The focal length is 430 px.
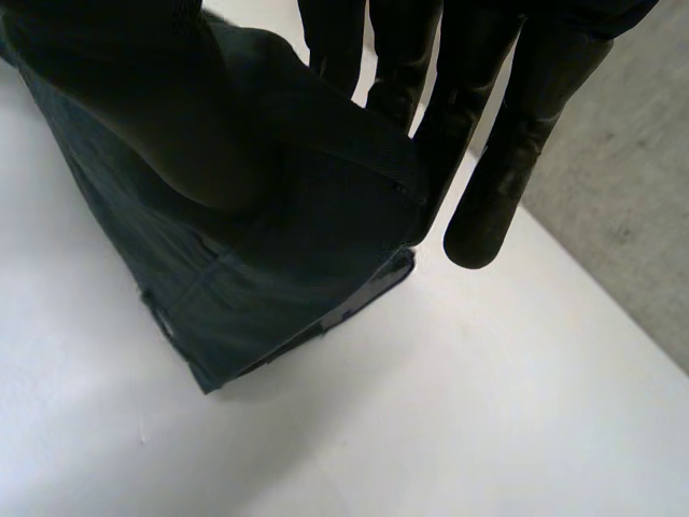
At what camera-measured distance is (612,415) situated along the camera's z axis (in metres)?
0.45

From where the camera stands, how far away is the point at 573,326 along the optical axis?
51.1 cm

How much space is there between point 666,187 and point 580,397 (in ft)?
1.02

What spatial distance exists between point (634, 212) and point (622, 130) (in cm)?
11.1

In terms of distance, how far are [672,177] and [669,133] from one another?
5.6 cm

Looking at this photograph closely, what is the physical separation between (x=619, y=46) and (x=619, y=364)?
16.05 inches

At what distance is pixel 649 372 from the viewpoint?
1.736ft

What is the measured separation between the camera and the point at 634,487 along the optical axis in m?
0.40

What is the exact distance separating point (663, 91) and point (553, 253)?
0.788 feet

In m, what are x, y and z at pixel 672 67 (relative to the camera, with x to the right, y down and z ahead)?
(0.407, -0.231, 0.517)

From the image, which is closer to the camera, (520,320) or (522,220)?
(520,320)

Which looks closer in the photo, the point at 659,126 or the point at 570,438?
the point at 570,438

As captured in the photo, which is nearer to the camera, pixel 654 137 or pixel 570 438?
pixel 570 438

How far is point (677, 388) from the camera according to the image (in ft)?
1.75

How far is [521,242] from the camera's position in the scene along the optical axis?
23.20 inches

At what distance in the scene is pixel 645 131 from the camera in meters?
0.55

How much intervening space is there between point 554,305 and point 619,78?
315 millimetres

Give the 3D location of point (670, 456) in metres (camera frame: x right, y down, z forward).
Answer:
(0.353, 0.216, 0.451)

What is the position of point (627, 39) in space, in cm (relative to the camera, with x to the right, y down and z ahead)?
(36.9, -27.8, 54.1)

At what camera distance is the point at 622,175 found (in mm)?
573

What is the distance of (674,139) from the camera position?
20.80 inches
